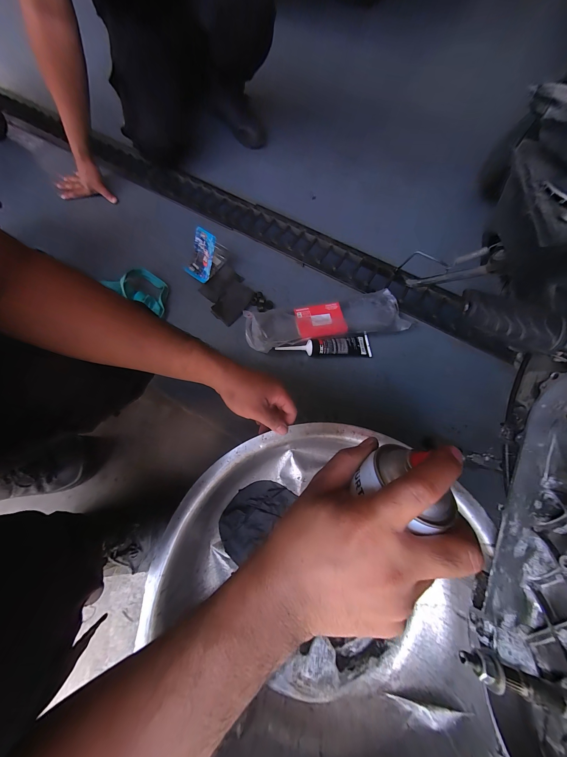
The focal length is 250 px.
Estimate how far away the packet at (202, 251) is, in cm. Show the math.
Endpoints: (208, 231), (195, 279)
Physical size ≈ 13.2 cm
Size in the image = √((208 − 195)² + (279 − 231)²) = 50 px
Depth = focal length × physical size ÷ size in the image = 250 × 13.2 ÷ 50 = 66.0 cm
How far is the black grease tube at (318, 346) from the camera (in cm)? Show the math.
Endpoints: (274, 347), (370, 347)
Physical size ≈ 23.7 cm
Size in the image = 370 − 274 = 96 px
Depth = focal length × physical size ÷ size in the image = 250 × 23.7 ÷ 96 = 61.7 cm
